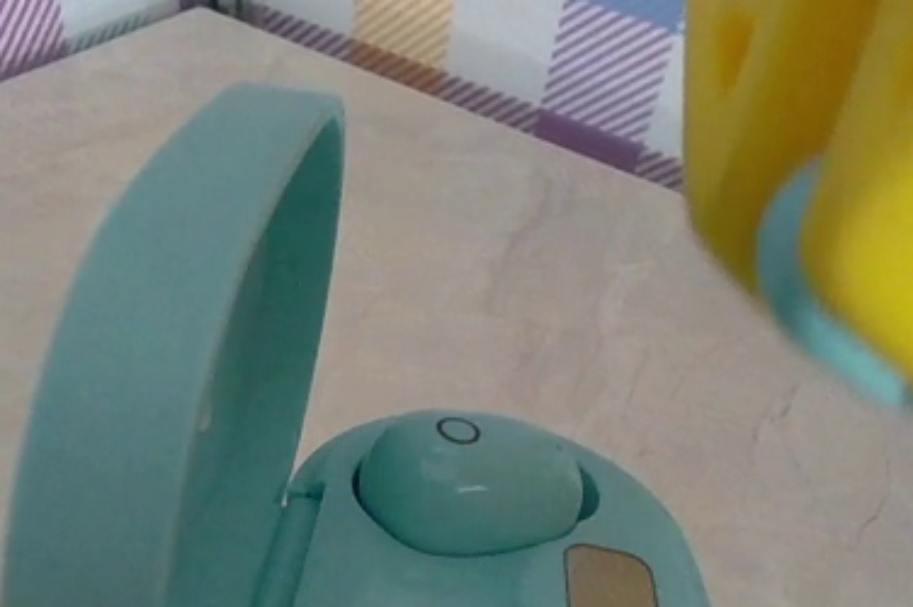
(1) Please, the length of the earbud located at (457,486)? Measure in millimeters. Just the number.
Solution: 21
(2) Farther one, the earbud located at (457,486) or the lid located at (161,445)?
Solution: earbud
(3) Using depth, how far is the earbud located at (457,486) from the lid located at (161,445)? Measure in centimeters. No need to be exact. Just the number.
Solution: 4
